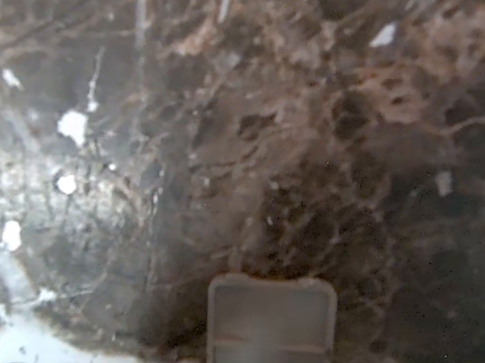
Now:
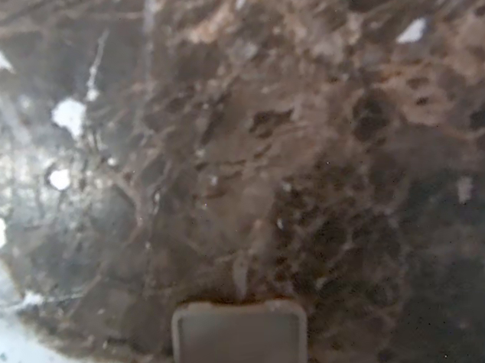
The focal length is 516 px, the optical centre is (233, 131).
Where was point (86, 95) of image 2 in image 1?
[87, 107]
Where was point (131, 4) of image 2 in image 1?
[123, 23]
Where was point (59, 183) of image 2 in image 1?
[66, 187]
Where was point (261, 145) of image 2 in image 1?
[248, 147]
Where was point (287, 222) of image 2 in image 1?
[276, 219]
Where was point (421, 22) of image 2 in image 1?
[392, 27]
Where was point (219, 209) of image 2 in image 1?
[212, 208]
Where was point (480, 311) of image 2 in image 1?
[467, 301]
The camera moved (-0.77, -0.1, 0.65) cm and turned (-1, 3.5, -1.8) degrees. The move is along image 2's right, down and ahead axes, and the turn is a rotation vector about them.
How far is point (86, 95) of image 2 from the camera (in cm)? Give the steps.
Same point in image 1: (87, 107)
Lens distortion: small
Corrected for the turn = (87, 107) rotated by (1, -3.5, 1.8) degrees = (53, 92)
Parallax in x = 53 - 86 = -33 px
Pixels from centre = 53 - 233 = -180 px
Depth = (focal length * move right - pixels from centre * move ahead) / parallax = (516 * (-0.77) - (-180) * 0.65) / (-33) = (-397.32 - (-117)) / (-33) = -280.32 / (-33) = 8.5 cm
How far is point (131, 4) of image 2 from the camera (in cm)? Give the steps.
Same point in image 1: (123, 23)
Lens distortion: small, but non-square pixels can throw off triangulation
Depth ≈ 8.0 cm
